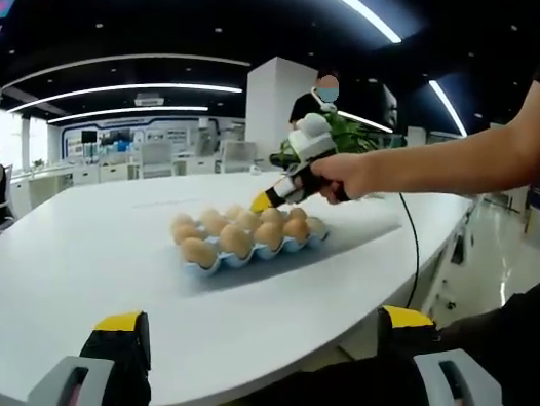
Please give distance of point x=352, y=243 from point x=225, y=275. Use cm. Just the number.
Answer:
25.9
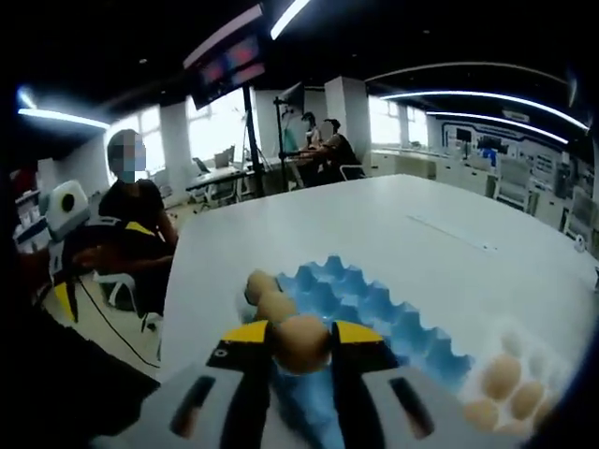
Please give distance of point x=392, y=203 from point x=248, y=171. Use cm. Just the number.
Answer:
57.7
